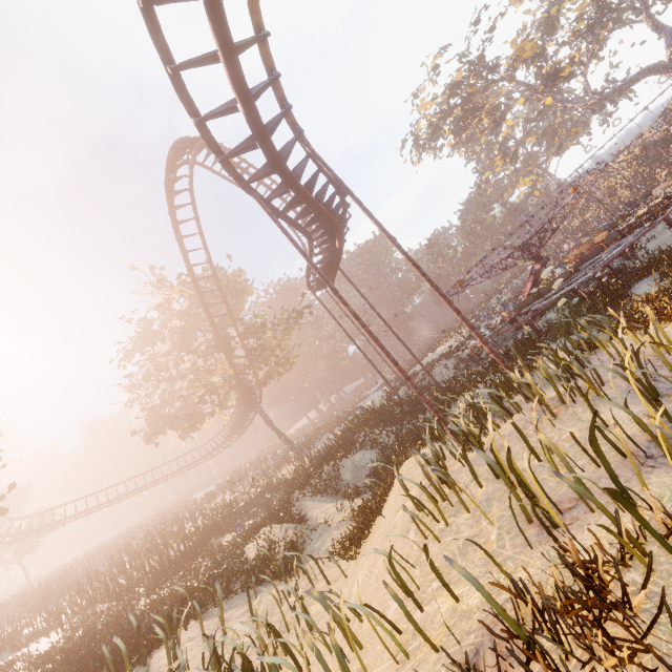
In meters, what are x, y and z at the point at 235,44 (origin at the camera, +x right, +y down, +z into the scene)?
(-2.06, -5.97, 6.89)

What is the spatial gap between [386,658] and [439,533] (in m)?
1.92

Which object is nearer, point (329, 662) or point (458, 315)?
point (329, 662)

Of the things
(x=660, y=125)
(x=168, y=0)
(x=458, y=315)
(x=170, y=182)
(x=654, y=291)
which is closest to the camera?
(x=168, y=0)

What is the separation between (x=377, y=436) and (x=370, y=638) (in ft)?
38.5

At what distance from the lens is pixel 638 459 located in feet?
13.8

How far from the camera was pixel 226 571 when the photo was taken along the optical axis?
10094 mm

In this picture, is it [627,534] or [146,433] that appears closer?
[627,534]

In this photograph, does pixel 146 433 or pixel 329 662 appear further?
pixel 146 433

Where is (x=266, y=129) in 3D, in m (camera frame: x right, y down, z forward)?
(-1.64, -4.85, 7.90)

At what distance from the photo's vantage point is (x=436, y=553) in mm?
5059

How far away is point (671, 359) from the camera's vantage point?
631 centimetres

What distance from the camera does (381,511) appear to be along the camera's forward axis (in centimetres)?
978

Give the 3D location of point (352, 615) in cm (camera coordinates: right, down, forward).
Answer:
(28, 488, 586)

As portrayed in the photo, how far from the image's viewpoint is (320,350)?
7106cm

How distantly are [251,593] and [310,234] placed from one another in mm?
12084

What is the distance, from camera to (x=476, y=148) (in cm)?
6544

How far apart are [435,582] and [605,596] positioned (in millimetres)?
2460

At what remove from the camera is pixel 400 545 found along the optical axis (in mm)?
6078

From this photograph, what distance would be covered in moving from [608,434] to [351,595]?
17.9ft

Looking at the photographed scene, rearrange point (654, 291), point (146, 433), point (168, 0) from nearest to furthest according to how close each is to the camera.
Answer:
point (168, 0)
point (654, 291)
point (146, 433)

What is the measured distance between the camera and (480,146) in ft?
218

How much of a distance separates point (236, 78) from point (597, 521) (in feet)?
30.4
